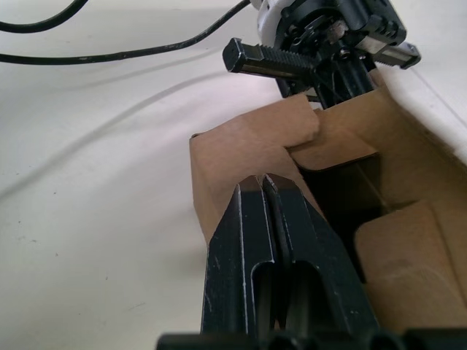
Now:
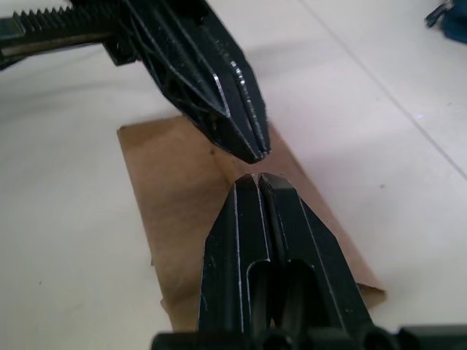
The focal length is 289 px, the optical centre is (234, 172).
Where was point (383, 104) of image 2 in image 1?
[433, 111]
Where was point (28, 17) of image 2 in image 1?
moved
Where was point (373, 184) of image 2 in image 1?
hidden
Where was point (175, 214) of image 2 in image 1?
hidden
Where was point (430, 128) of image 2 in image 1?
out of view
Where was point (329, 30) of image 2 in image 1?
hidden
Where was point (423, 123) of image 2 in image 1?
out of view
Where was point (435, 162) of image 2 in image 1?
out of view
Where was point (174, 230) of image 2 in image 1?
hidden
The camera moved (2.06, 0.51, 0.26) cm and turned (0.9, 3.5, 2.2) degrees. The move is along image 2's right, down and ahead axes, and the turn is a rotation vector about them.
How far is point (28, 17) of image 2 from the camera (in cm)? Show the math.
Match in image 1: it moved, so can't triangulate
Depth by eye ≈ 9.8 cm
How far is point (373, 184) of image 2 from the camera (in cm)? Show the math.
Match in image 1: hidden, so can't triangulate
Depth by eye ≈ 19.1 cm
